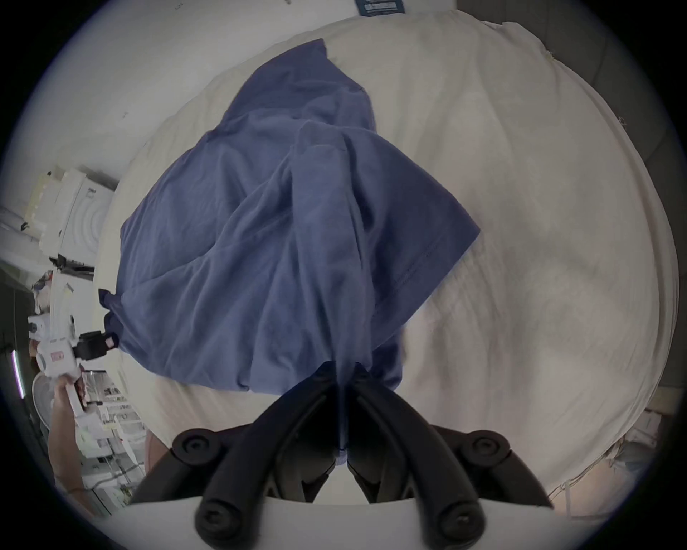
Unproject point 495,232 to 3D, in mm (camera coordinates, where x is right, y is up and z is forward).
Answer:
(97, 27, 104)

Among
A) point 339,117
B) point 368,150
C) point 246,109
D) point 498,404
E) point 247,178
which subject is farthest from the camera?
point 246,109

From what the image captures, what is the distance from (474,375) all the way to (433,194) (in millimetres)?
117

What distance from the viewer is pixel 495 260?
102 millimetres

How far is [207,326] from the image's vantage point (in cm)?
15.9

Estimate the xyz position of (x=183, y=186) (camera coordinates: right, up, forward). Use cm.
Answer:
(-23.0, 12.8, 21.4)

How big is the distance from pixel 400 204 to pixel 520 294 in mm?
97

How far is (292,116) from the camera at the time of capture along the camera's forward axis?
0.17 metres

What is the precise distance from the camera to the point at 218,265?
156 millimetres

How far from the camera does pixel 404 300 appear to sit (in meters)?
0.12

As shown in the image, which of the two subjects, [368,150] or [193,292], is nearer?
[368,150]

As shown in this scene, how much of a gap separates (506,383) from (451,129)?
0.19 meters

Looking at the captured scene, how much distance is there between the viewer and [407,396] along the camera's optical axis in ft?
0.35

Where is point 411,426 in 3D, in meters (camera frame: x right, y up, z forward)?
(0.022, -0.049, 0.052)

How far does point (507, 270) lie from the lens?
99mm

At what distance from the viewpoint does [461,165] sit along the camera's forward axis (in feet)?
0.38

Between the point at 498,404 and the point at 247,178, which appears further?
the point at 247,178

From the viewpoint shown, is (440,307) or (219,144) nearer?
(440,307)

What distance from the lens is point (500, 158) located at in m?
0.11

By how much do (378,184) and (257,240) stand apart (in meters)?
0.10

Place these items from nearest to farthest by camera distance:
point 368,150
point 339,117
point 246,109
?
point 368,150 < point 339,117 < point 246,109

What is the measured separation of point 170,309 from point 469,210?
29.7 centimetres

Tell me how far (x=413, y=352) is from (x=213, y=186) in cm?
26.0
